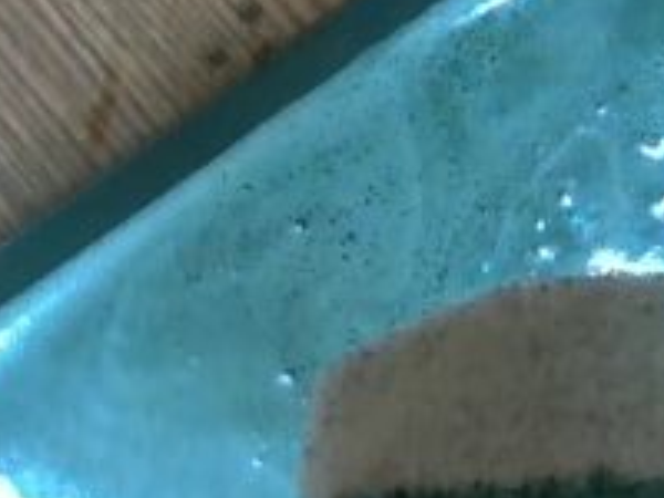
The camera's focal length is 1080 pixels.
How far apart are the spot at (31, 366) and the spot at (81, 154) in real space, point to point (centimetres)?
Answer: Around 4.8 cm.
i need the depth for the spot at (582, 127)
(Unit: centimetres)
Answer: Around 23.4 cm.
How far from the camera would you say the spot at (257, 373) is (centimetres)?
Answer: Around 25.2 cm.
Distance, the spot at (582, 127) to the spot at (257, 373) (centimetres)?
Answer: Around 9.1 cm.
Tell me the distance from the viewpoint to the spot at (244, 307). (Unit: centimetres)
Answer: Around 25.0 cm.
